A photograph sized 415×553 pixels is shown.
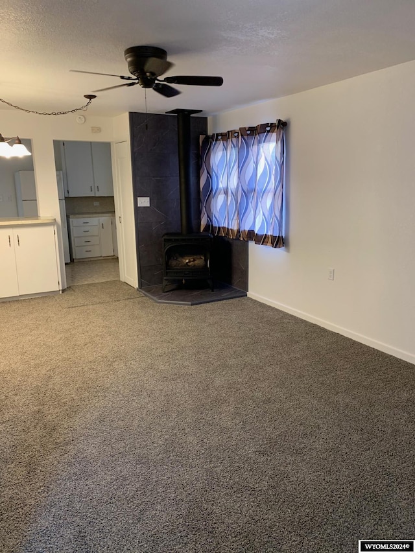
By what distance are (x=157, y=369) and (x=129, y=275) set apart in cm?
297

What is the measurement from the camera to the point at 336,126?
3848 millimetres

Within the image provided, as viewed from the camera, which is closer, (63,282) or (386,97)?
(386,97)

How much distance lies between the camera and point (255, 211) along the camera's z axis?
16.0ft

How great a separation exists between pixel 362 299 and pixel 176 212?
295 centimetres

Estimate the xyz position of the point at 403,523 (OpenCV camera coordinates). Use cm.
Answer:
(85, 108, 183)

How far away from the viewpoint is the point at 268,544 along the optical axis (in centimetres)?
175

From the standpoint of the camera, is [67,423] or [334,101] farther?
[334,101]

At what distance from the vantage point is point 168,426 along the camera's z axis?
261cm

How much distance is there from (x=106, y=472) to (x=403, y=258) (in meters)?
2.69

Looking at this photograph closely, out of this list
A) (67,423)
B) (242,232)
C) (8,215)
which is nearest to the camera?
(67,423)

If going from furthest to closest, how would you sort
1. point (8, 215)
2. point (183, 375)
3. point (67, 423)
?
point (8, 215), point (183, 375), point (67, 423)

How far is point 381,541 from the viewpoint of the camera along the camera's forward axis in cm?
176

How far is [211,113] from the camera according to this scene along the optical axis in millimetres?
5590

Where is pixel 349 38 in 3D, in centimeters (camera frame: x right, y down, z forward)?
(88, -146, 258)

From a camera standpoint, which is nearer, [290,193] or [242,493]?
[242,493]

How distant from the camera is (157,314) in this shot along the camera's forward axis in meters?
4.72

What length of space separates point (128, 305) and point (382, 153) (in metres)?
3.22

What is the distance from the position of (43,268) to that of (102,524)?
4.10m

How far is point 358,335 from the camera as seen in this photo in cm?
388

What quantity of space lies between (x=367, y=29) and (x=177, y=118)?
3.22m

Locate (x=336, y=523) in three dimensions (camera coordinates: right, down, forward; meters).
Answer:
(0.57, 1.09, 1.85)

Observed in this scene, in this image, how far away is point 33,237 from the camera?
5301 millimetres
